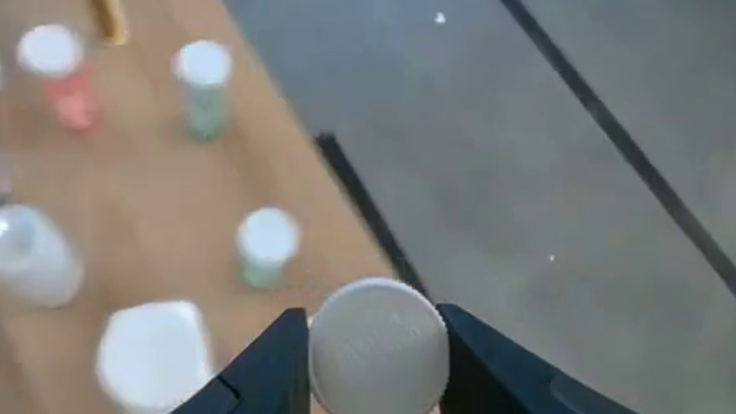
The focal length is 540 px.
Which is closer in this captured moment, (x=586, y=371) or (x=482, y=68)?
(x=586, y=371)

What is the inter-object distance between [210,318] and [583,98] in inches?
67.55

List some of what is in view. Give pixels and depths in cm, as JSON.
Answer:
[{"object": "green-tinted vial", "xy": [265, 249], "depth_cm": 23.6}]

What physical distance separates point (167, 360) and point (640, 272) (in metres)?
1.63

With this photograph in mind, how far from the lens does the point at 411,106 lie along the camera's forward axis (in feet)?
5.17

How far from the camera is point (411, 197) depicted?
1.47 m

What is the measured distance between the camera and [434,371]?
0.09m

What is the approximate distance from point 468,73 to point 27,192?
60.63 inches

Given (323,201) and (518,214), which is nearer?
(323,201)

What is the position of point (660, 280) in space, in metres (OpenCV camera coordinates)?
(0.830, 0.213, 1.580)

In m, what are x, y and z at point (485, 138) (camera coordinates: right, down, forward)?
(0.337, -0.197, 1.604)

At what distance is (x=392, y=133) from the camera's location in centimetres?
152.7

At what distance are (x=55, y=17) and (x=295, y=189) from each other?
0.594 feet

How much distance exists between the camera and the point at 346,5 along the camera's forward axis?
5.441 feet

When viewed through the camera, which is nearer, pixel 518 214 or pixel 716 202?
pixel 518 214

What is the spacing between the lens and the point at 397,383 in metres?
0.09

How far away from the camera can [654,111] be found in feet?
5.98

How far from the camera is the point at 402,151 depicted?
4.968ft
